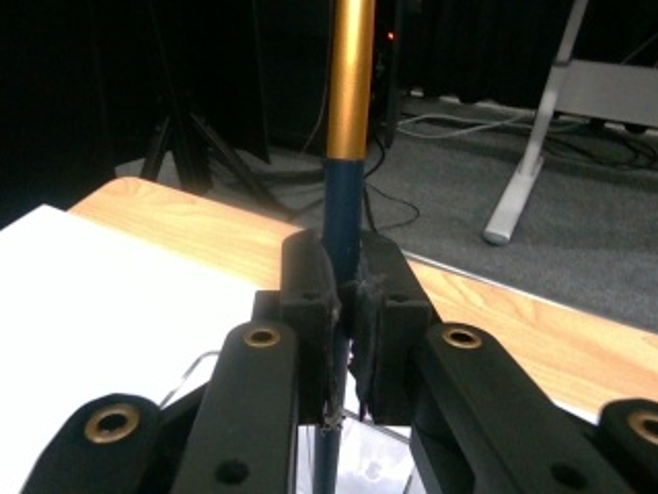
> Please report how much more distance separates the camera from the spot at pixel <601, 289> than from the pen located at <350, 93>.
Around 114.1 cm.
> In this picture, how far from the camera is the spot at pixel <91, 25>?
Around 110.4 cm.
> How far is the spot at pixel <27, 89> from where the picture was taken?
Around 102.8 cm.
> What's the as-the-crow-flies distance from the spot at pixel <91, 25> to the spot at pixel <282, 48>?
Around 52.2 cm.
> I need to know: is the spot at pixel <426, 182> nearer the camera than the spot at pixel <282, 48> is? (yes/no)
No.
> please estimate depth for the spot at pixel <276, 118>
Around 151.8 cm.
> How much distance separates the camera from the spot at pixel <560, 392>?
Around 29.5 cm.
